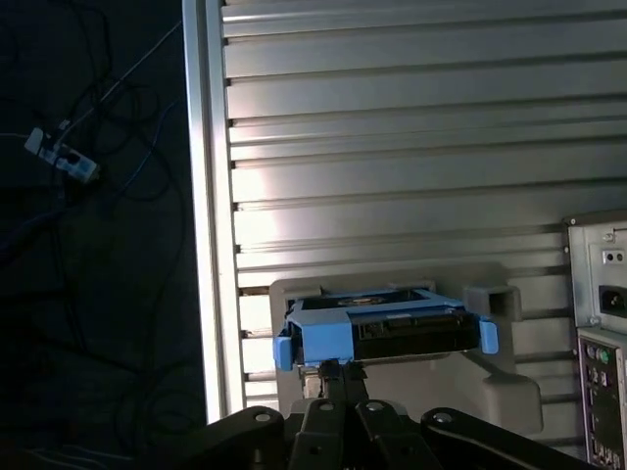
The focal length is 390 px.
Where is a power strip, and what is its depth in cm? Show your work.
Location: (74, 164)
Endpoints: (29, 137), (96, 177)
Apparent size = sqrt((96 - 29)^2 + (177 - 137)^2) = 78 px
Actual size ≈ 23.1 cm
Depth = focal length * actual size / apparent size = 390 * 23.1 / 78 = 115.5 cm
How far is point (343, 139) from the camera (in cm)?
36.3
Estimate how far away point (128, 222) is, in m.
1.173
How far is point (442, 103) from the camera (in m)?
0.363
